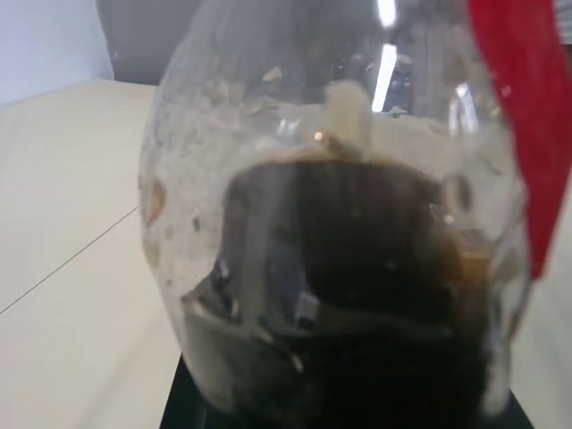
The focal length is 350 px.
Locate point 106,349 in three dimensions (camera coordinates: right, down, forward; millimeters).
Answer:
(-94, 71, 185)

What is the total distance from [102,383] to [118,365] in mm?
11

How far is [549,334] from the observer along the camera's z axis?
0.640ft

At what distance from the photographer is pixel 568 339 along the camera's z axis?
0.634 feet

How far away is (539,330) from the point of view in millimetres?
197

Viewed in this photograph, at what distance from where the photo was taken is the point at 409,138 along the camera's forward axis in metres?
0.150

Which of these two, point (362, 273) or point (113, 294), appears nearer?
point (362, 273)

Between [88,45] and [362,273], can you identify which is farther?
[88,45]

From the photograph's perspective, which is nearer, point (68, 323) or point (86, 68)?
point (68, 323)

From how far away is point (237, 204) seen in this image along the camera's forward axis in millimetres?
127

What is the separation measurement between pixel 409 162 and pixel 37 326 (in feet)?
0.705

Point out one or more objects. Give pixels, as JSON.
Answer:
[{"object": "drink", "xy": [357, 294]}]

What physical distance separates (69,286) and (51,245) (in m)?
0.052

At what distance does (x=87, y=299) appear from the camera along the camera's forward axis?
214 mm

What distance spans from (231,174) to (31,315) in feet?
0.512

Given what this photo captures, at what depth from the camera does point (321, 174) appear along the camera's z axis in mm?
118

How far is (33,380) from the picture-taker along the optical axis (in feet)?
0.557

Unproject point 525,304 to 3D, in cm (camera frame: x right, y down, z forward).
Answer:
(14.5, 5.3, 21.0)
